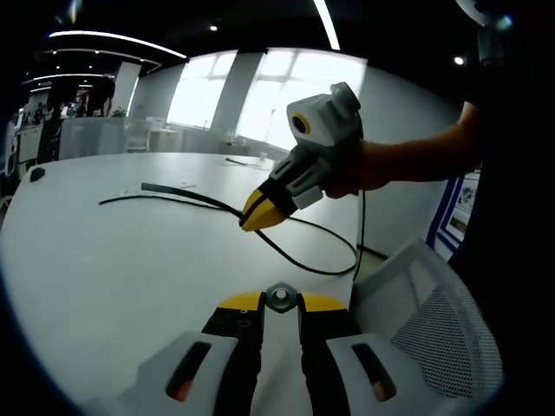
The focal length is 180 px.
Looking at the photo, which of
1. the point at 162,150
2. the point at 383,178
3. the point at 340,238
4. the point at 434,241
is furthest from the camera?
the point at 162,150

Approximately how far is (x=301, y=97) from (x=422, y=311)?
9.538 feet

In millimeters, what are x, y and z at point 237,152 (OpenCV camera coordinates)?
(-649, -869, 2609)

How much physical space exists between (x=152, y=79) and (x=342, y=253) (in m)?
7.179

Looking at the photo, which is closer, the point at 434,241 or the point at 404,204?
the point at 434,241

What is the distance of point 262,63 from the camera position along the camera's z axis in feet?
8.249

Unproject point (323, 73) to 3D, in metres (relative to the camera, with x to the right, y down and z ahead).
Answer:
(0.660, -2.078, 2.166)

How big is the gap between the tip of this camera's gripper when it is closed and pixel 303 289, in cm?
21.0

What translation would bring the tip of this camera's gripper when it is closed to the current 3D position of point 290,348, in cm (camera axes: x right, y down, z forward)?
(1.0, 11.8, 6.8)

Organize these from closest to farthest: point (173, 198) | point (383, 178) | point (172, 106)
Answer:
point (383, 178), point (173, 198), point (172, 106)

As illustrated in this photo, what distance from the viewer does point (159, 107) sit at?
3765mm

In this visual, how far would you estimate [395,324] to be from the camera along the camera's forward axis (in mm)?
199

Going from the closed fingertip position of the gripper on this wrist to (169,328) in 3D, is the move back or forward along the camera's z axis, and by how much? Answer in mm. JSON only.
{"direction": "forward", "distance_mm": 38}

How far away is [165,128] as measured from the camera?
3.019 meters

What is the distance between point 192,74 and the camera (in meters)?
3.193

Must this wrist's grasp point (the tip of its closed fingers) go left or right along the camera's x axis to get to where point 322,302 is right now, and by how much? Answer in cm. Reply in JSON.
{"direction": "right", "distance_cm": 2.0}

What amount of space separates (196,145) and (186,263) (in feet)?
6.312

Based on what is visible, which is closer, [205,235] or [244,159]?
[205,235]

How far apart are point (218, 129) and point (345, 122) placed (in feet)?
11.248

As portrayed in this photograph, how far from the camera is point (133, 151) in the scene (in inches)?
92.38

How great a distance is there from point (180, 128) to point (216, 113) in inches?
43.06

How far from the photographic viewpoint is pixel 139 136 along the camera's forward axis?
232.8cm

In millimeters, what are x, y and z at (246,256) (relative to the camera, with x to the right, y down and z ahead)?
(-66, 90, 347)

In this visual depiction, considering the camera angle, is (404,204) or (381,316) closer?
(381,316)

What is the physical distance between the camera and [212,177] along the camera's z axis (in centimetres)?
78.1

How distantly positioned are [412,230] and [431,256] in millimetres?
2406

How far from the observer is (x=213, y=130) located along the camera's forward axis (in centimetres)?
311.6
